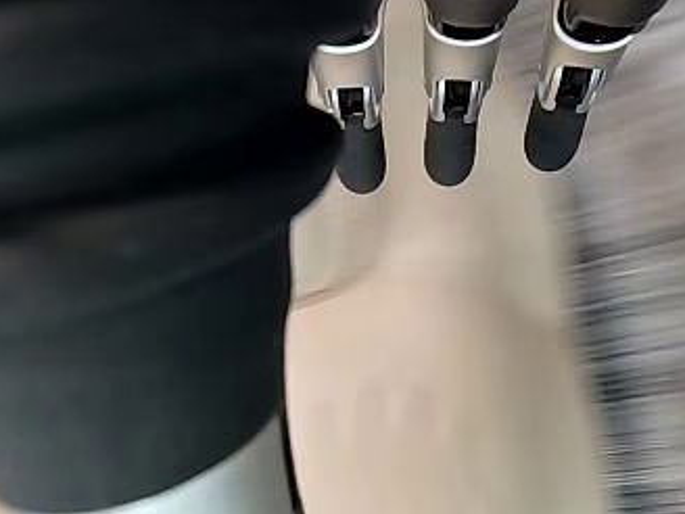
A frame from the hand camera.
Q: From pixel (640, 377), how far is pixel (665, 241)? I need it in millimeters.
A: Roughly 122 mm
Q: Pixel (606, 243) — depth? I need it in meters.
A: Roughly 0.562 m
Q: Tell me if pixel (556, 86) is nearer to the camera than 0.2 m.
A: Yes
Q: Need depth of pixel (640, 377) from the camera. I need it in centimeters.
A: Roughly 52.9 cm
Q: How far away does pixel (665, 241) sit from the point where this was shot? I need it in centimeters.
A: Roughly 53.4 cm
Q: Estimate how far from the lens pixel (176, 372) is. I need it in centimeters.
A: Roughly 6.4 cm
